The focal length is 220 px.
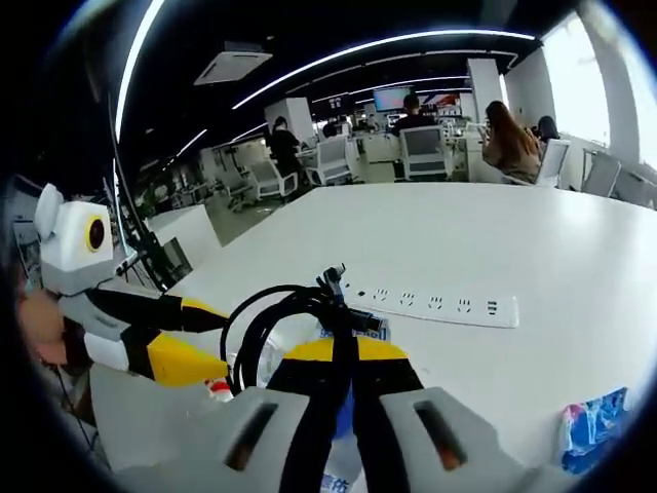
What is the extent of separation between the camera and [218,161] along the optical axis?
4723 mm

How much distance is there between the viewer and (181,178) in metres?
4.18

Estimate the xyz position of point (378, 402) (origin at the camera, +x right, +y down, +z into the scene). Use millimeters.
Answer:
(12, 50, 52)

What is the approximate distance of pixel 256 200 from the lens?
13.945ft

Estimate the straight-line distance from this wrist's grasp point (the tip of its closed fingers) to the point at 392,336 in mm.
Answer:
147

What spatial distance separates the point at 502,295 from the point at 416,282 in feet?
0.46

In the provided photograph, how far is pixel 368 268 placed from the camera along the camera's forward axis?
385mm

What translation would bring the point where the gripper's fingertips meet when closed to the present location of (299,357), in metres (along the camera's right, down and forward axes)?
(-0.028, -0.007, -0.049)

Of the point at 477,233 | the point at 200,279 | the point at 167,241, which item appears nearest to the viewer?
the point at 477,233

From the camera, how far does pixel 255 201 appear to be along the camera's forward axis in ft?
14.00

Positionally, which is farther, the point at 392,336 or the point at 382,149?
the point at 382,149

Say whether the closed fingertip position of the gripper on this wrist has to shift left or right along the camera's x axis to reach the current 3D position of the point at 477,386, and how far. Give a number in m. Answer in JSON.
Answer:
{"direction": "right", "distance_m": 0.132}

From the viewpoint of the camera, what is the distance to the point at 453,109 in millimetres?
4275

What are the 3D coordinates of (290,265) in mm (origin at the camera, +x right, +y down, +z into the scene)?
(-107, 55, 452)

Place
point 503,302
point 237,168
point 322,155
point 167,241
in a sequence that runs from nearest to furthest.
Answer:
point 503,302
point 167,241
point 322,155
point 237,168

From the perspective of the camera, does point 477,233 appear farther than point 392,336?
Yes

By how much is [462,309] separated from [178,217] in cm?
212.7

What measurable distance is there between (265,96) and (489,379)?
20.992ft

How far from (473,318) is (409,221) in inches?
12.42

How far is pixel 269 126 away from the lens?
202.84 inches

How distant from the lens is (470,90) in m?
3.79

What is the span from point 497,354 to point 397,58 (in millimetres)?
5653

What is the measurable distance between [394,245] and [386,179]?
12.055ft

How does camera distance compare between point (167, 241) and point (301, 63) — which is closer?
point (167, 241)

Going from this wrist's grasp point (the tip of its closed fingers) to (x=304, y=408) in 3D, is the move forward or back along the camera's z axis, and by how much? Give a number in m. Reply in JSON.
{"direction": "back", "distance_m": 0.079}

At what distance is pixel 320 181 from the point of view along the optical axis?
8.956 ft

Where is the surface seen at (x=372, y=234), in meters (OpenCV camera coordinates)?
(0.073, -0.012, 0.492)
